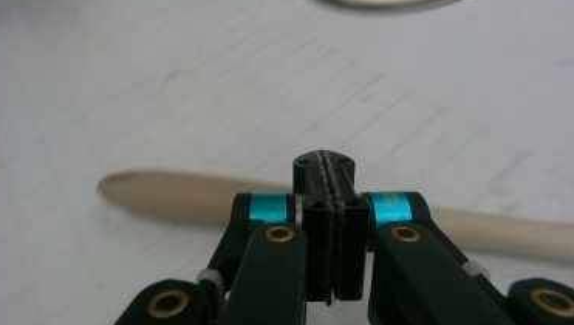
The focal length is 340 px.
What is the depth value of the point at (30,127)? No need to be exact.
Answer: around 217mm
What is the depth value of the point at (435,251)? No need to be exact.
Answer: around 62mm
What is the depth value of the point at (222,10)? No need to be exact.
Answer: around 271mm
